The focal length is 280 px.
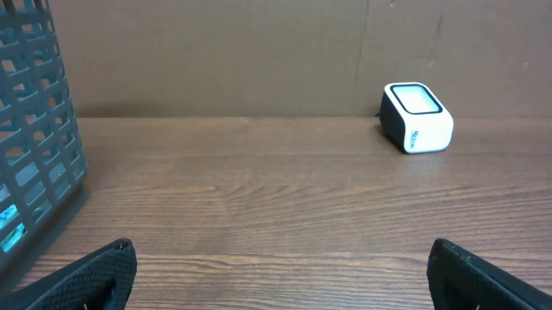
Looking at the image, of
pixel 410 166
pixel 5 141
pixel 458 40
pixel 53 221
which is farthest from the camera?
pixel 458 40

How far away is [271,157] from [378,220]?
205mm

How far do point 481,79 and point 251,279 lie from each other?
624mm

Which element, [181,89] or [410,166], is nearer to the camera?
[410,166]

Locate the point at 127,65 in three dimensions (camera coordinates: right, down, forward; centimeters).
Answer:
(-32.2, -19.5, 59.5)

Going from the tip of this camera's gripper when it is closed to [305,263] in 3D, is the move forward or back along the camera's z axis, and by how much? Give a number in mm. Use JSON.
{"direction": "forward", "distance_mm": 198}

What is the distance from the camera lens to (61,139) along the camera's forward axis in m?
0.309

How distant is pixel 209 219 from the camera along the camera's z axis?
350 millimetres

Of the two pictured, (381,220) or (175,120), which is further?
(175,120)

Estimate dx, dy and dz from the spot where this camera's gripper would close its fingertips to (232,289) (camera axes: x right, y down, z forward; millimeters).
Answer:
(-42, 95, 172)

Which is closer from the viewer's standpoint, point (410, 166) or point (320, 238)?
point (320, 238)

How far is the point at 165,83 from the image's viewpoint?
612 millimetres

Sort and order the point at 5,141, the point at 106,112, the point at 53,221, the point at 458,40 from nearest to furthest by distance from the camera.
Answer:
1. the point at 5,141
2. the point at 53,221
3. the point at 458,40
4. the point at 106,112

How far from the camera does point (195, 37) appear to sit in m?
0.561

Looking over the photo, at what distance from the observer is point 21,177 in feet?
0.872

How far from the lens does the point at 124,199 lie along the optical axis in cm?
38.4

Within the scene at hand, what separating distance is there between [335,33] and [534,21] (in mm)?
380

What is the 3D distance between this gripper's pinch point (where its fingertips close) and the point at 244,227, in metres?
0.252

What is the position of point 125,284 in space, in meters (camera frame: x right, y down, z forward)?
(-0.046, 0.039, 0.084)

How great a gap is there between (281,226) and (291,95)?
352 millimetres

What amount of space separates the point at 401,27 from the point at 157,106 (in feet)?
1.782

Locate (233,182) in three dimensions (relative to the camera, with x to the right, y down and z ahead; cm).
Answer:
(-6.6, 4.0, 41.7)

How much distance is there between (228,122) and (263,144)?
0.418 feet

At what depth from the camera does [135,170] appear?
1.460 feet

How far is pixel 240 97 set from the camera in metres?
0.621

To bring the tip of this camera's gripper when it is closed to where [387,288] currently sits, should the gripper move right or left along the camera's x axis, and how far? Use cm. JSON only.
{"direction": "right", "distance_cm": 10.7}

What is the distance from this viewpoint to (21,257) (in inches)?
10.67
